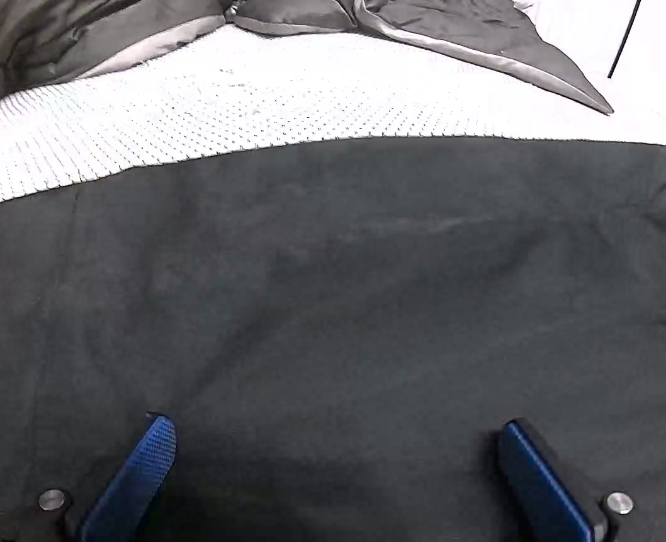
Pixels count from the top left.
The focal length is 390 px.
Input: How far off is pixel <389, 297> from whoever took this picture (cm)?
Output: 16.4
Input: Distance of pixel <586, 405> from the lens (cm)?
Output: 13.4
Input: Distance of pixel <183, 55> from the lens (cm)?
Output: 48.3
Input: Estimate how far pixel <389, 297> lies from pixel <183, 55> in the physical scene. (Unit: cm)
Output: 52.5
